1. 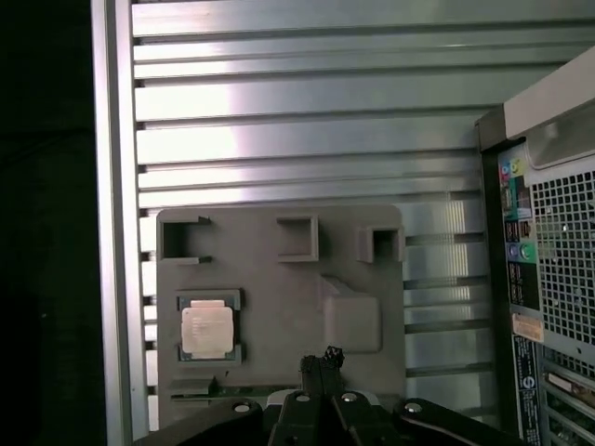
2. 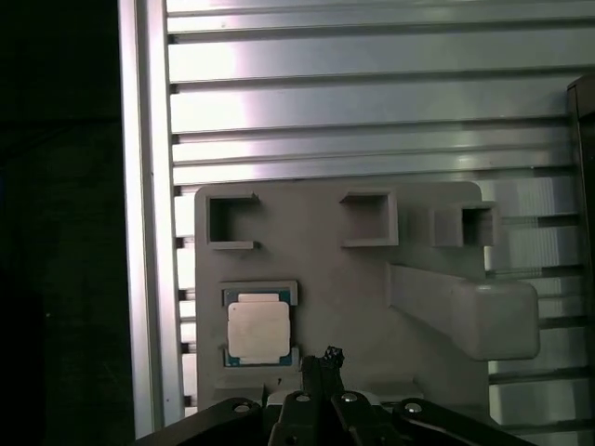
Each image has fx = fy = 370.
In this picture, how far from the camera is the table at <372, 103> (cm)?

29 cm

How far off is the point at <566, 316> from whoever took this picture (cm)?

29 cm

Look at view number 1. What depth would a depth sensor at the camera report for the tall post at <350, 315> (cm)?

19 cm

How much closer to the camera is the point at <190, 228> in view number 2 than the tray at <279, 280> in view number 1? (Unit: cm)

4 cm

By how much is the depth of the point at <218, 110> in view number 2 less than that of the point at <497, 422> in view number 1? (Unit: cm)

5 cm

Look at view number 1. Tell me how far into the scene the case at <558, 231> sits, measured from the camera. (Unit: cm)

26 cm

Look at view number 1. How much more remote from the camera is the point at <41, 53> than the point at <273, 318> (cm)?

86 cm

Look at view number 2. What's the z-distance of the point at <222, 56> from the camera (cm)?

29 cm

